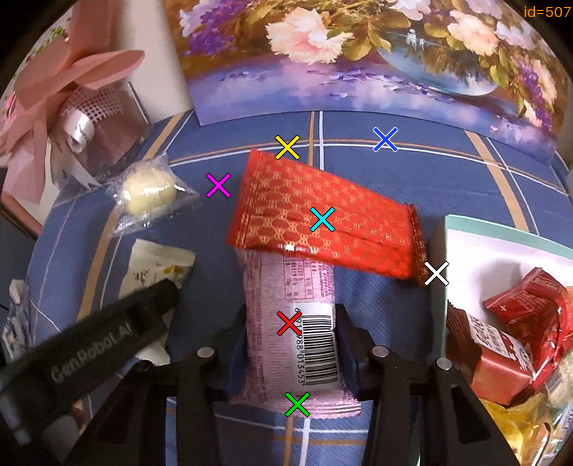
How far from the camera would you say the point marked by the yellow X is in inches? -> 7.6 inches.
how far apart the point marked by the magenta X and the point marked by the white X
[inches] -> 7.1 inches.
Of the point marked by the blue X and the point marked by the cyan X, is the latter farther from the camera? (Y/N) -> N.
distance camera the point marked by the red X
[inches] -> 3.6 inches.
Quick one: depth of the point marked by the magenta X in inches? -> 7.2 inches.
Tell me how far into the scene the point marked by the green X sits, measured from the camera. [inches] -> 3.2 inches.
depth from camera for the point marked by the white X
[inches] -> 4.2 inches.
